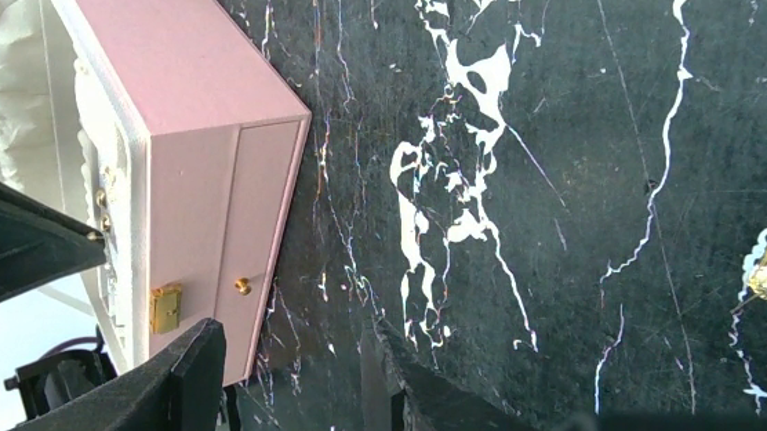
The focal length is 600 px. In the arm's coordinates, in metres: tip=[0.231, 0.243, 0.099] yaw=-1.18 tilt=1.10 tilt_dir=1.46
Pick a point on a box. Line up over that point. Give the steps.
Box: at (88, 78)
Spot straight below the gripper: (529, 257)
Offset right in the image ≈ -0.197 m
Offset up in the image ≈ 0.039 m
Image right, in the arm's axes = (cos(yaw), sin(yaw)) = (cos(-1.18), sin(-1.18)) = (0.381, -0.925)
Image up, in the arm's axes = (-sin(yaw), cos(yaw)) = (0.925, 0.381)
Move = offset right * image right + offset up * image up = -0.197 * (0.381, -0.925) + 0.039 * (0.925, 0.381) = (-0.039, 0.197) m
New position = tip + move = (0.231, 0.243) + (-0.039, 0.197) = (0.192, 0.440) m
Length of the move = sqrt((-0.039)^2 + 0.197^2) = 0.201 m
Lined up already (within 0.02 m)? 0.201 >= 0.02, so no
